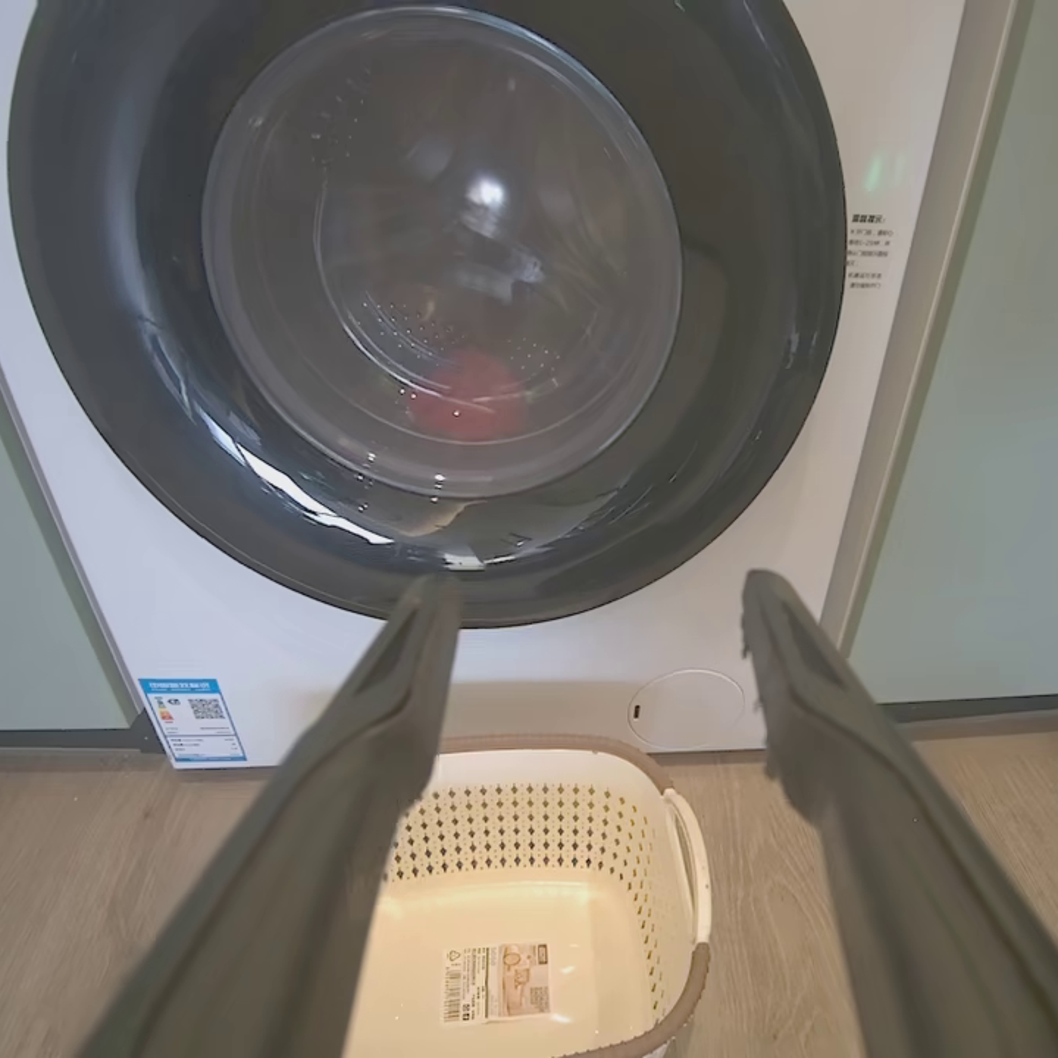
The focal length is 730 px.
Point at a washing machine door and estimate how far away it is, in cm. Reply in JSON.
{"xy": [429, 293], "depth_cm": 48.0}
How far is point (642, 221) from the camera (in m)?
0.441
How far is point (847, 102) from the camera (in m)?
0.412
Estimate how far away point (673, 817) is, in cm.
51.6
